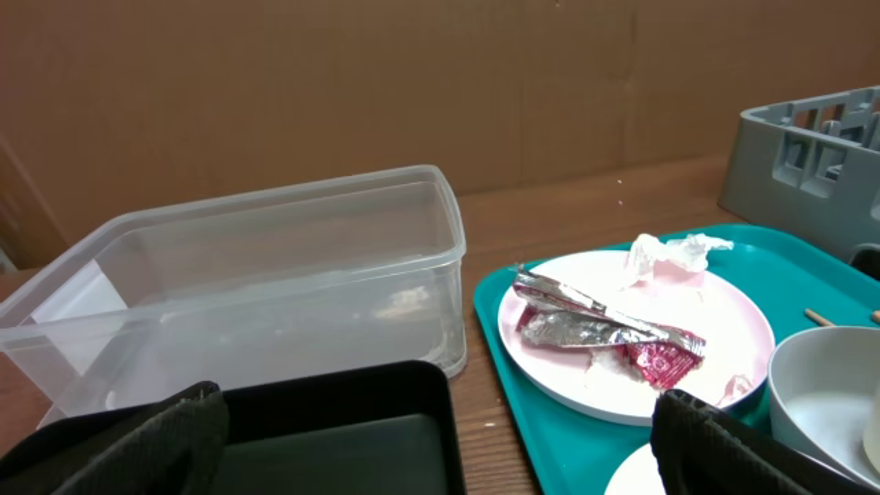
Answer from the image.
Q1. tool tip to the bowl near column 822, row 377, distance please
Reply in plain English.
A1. It's 0.288 metres.

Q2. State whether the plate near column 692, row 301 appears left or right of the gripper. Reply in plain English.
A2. Right.

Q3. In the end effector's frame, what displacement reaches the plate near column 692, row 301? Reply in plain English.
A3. The gripper should go 0.200 metres to the right, 0.121 metres down and 0.229 metres forward.

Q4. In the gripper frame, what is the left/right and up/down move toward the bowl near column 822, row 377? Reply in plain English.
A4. To line the gripper up with the bowl near column 822, row 377 in its own frame, it should move 0.228 metres to the right and 0.113 metres down.

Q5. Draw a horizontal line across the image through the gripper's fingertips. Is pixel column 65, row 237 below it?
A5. No.

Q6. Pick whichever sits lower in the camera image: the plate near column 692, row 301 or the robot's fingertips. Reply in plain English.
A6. In the camera image, the robot's fingertips appear lower than the plate near column 692, row 301.

